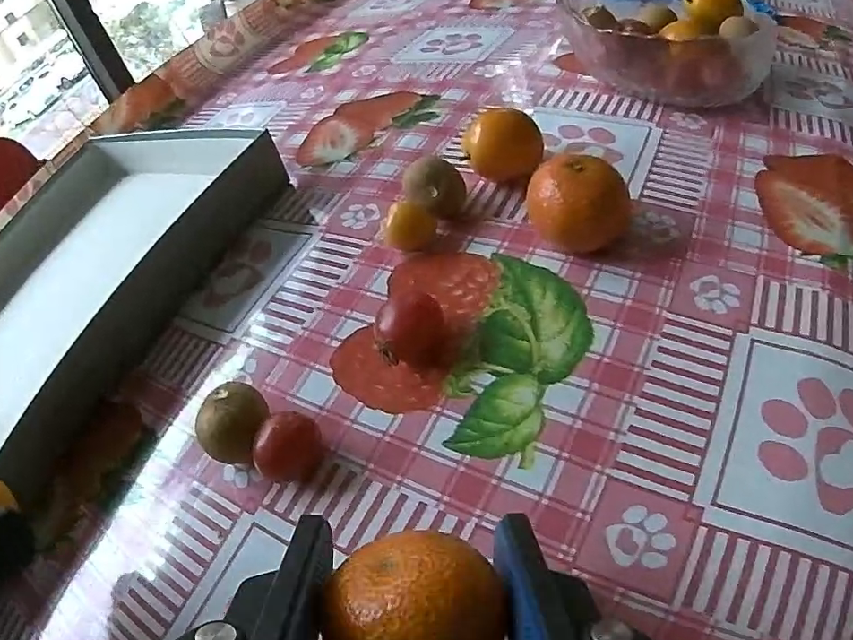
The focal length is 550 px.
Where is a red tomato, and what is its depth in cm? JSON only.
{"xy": [288, 446], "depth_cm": 16.4}
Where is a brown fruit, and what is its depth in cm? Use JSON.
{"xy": [232, 421], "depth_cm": 16.7}
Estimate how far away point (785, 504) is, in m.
0.127
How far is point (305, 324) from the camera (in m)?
0.212
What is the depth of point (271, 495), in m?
0.175
